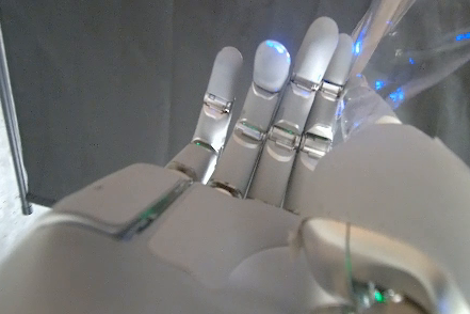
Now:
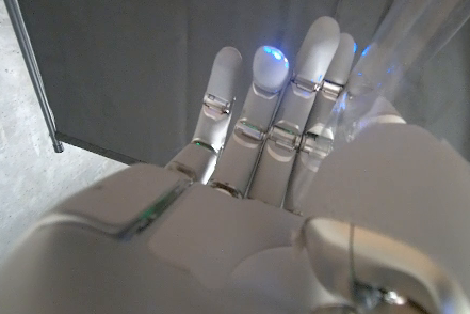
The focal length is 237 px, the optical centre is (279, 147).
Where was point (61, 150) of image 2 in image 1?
[30, 212]
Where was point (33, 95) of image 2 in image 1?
[7, 157]
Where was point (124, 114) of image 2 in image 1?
[103, 173]
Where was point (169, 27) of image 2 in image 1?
[155, 94]
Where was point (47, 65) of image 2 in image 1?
[28, 129]
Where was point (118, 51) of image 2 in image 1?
[104, 115]
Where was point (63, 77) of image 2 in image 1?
[43, 139]
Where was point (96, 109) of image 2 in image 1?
[74, 169]
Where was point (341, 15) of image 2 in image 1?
hidden
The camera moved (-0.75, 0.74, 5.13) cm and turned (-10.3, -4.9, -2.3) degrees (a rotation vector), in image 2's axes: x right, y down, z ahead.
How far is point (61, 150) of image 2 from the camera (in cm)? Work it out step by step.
Match in image 1: (30, 212)
Lens distortion: small, but non-square pixels can throw off triangulation
Depth ≈ 75.2 cm
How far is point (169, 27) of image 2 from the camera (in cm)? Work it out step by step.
Match in image 1: (155, 94)
Lens distortion: small, but non-square pixels can throw off triangulation
Depth ≈ 50.5 cm
